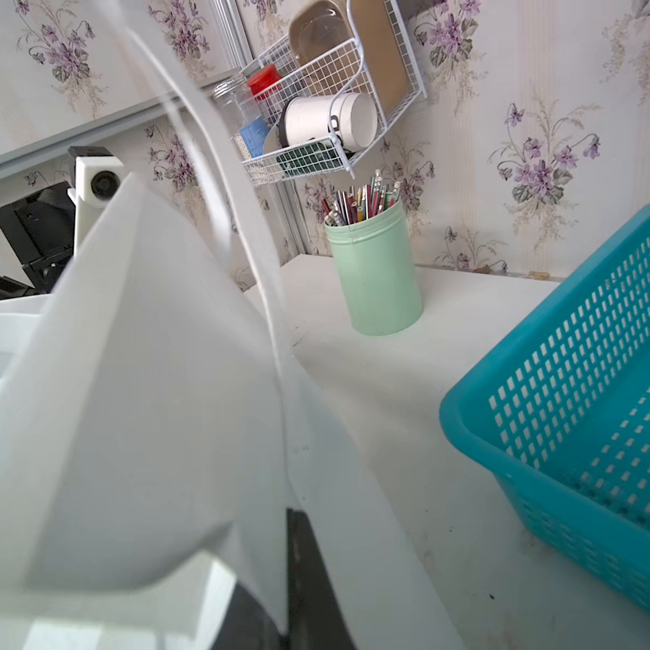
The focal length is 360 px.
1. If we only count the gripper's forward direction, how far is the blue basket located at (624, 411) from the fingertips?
17.8cm
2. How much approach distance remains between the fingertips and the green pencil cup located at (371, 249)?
38.2cm
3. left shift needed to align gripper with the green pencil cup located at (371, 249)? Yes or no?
no
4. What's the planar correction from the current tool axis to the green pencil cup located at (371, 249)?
right: 11.5cm; down: 3.8cm
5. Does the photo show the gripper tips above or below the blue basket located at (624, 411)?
below
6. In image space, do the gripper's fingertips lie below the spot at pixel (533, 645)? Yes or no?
no
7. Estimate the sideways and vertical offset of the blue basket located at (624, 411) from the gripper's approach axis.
right: 28.5cm; down: 10.7cm
